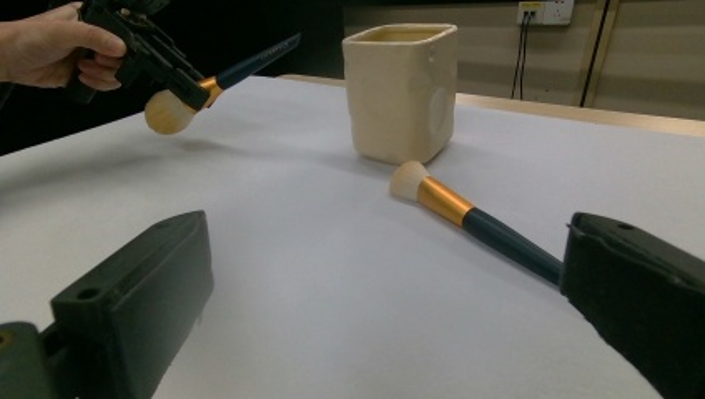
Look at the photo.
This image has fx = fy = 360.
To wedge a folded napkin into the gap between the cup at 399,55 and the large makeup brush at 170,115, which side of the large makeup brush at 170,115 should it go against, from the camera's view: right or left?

right

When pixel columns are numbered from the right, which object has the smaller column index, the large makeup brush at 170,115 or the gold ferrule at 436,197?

the gold ferrule

